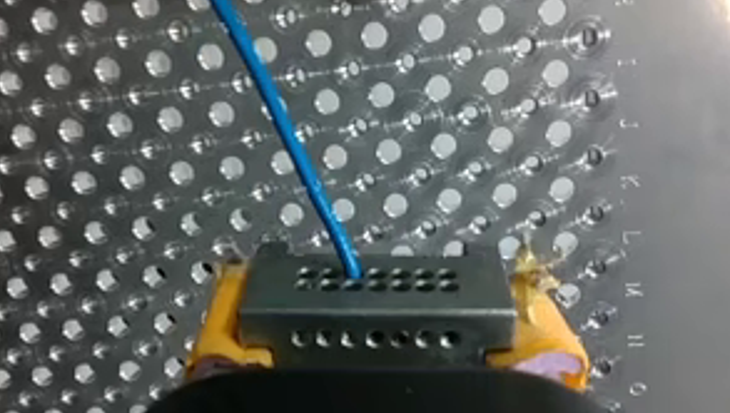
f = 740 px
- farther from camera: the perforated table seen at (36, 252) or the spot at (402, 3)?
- The perforated table seen at (36, 252).
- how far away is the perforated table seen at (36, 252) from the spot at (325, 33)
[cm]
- 14.9 cm.
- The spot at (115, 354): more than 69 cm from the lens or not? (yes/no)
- No.
